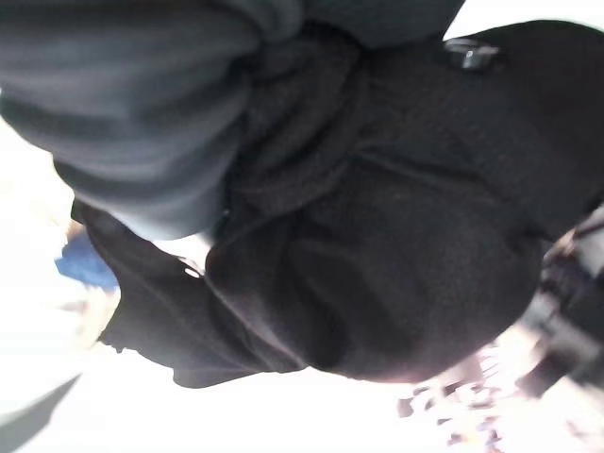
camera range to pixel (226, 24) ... 80 mm
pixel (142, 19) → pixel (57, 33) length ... 19 mm
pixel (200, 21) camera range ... 77 mm
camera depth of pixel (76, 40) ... 68 mm
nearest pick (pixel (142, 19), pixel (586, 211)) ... pixel (142, 19)
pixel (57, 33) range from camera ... 67 mm
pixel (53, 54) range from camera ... 70 mm
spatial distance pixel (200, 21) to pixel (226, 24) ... 7 mm
